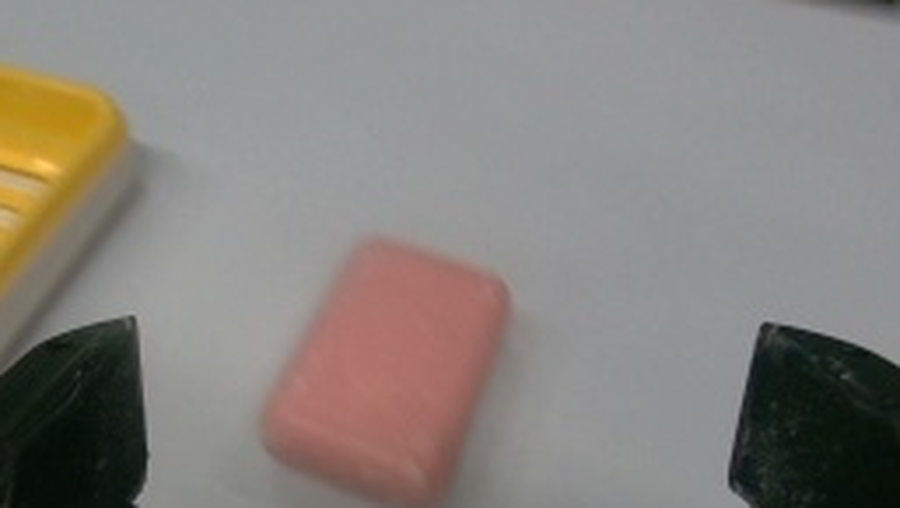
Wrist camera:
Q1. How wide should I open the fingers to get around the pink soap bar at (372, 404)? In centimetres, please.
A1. 5.0 centimetres

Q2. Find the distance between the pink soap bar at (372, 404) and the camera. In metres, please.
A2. 0.204 metres

